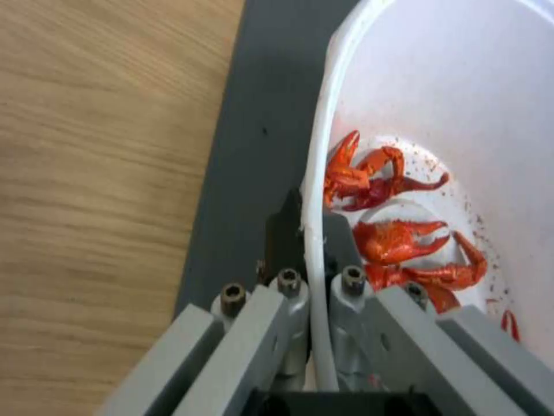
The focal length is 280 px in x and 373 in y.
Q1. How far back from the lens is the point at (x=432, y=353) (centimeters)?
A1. 6.8 centimeters, roughly.

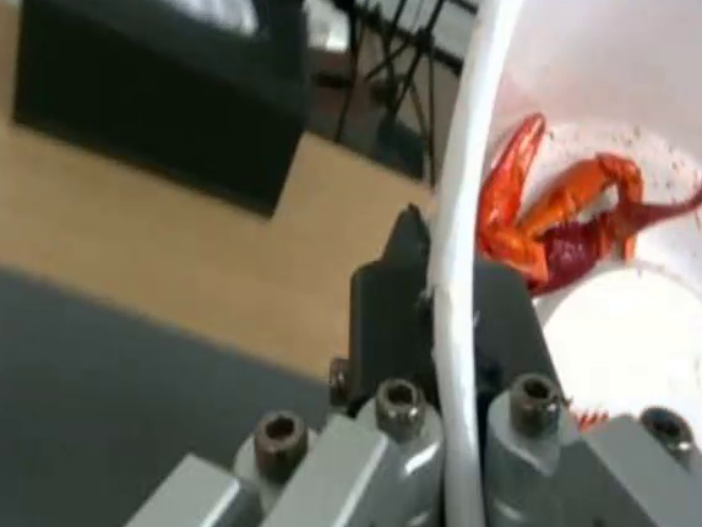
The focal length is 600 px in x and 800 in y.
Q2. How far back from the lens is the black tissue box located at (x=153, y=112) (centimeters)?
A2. 44.0 centimeters, roughly.

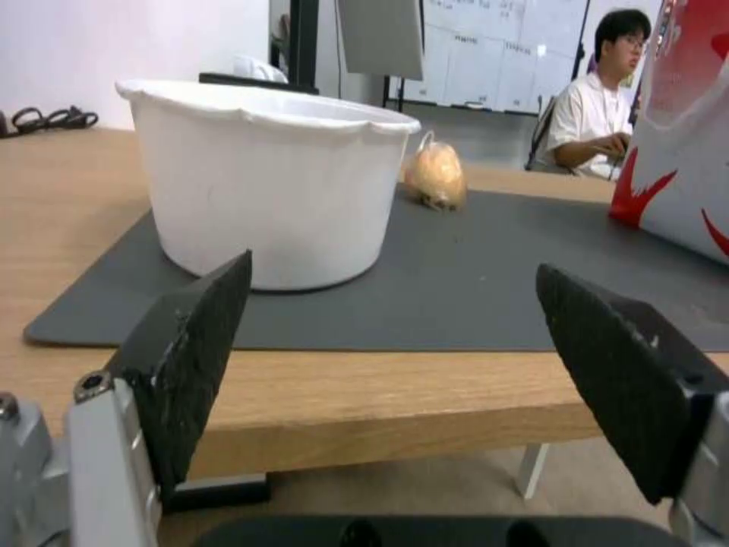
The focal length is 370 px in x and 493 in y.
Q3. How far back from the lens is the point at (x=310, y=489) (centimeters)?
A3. 111.0 centimeters, roughly.

